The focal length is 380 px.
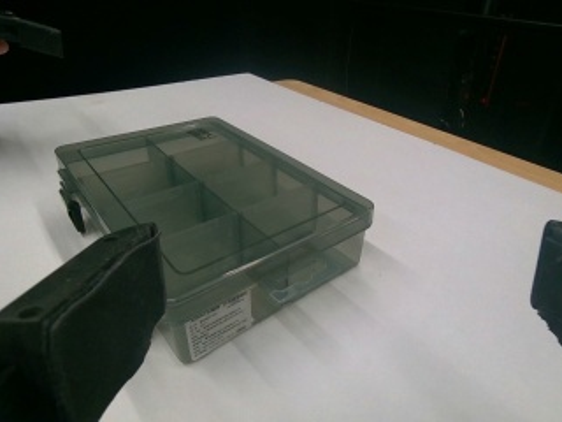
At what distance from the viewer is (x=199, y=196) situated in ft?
0.88

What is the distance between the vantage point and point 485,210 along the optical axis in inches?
12.31

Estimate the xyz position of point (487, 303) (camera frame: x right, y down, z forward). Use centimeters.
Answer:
(12.7, 5.7, 22.4)

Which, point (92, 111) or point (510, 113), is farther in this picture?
point (510, 113)

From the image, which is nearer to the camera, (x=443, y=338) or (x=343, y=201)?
(x=443, y=338)

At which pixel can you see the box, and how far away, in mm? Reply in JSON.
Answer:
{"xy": [204, 206], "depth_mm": 273}

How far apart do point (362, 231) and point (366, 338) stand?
0.06 metres

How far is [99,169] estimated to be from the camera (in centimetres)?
31.5

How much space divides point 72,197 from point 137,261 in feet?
0.74

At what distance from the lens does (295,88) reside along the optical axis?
69.2 centimetres

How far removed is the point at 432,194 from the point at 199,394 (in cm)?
25.5

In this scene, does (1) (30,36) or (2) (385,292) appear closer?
(2) (385,292)

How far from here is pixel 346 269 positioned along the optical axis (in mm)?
247

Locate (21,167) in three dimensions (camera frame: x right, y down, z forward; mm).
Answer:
(-237, -40, 371)

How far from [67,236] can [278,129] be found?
26.4cm

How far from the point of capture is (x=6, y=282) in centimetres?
24.2

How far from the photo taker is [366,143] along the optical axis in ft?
1.42

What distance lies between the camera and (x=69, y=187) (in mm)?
271
